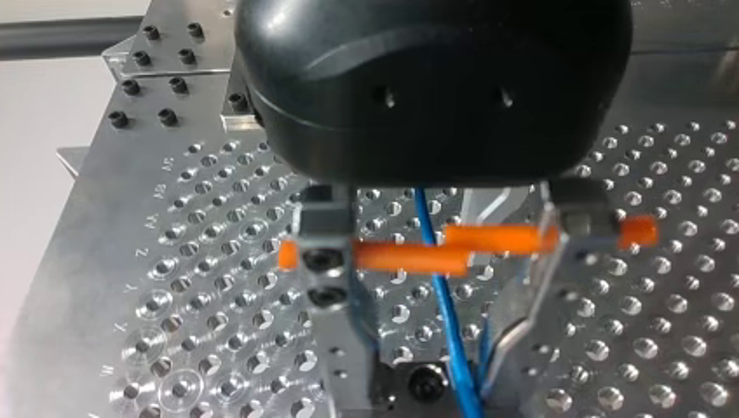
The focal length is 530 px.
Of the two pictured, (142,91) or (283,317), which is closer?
(283,317)

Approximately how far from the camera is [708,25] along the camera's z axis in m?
0.35

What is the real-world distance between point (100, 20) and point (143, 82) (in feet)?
0.49

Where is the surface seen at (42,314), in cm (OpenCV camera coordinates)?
(-15.0, 4.0, 23.9)

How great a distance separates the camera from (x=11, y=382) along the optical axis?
0.22 meters

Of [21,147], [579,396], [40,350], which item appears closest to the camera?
[579,396]

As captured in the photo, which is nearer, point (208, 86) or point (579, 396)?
point (579, 396)

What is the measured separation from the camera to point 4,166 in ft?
1.15

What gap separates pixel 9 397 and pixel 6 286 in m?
0.10

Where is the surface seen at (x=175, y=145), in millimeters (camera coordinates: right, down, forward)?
(-114, -46, 303)

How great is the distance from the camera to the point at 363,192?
0.28m

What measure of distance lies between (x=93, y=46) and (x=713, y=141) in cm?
45.3

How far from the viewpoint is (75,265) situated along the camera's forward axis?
25.5 centimetres

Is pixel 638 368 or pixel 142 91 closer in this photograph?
pixel 638 368

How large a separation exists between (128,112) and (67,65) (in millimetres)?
156

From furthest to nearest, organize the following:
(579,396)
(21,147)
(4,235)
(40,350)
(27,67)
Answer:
(27,67), (21,147), (4,235), (40,350), (579,396)

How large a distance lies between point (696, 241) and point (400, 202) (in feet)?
0.46

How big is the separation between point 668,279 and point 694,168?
0.262 feet

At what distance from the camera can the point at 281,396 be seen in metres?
0.21

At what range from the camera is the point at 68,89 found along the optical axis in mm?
406

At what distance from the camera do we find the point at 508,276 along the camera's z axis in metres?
0.24

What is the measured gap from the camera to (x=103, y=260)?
0.839 ft

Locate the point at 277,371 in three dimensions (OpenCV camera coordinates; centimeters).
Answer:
(-4.0, 6.0, 21.8)
